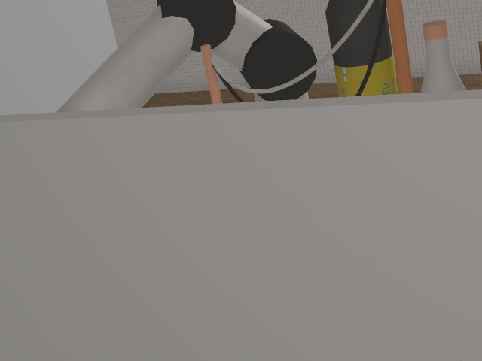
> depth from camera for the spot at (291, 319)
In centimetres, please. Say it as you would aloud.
seventy-nine centimetres
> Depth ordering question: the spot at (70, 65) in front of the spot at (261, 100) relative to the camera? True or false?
false
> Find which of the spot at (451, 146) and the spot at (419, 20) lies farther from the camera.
the spot at (419, 20)
